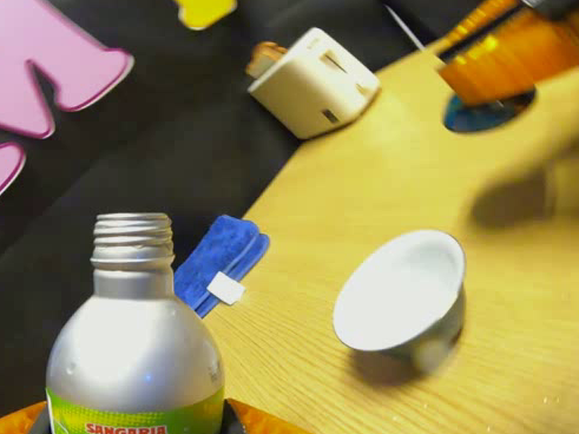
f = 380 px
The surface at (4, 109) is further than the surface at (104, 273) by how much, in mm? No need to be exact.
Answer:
283 mm
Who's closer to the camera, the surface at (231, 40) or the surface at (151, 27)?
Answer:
the surface at (151, 27)
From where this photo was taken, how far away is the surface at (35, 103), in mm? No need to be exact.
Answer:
421 mm
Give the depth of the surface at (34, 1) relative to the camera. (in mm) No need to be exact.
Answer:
408 mm
